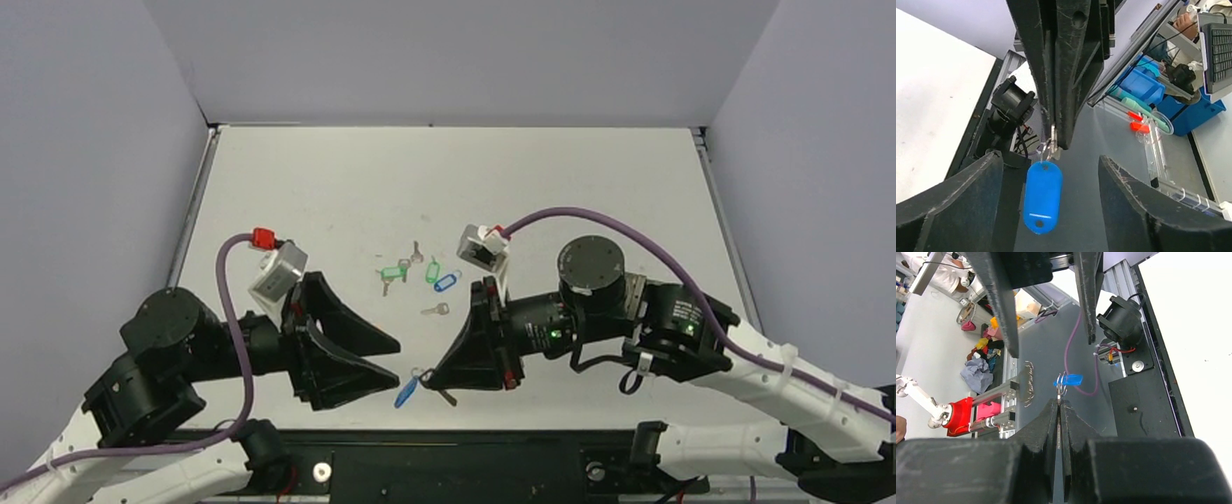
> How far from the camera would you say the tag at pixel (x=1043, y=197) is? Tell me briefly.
The distance between the lens and the tag at pixel (x=1043, y=197) is 17.8 cm.
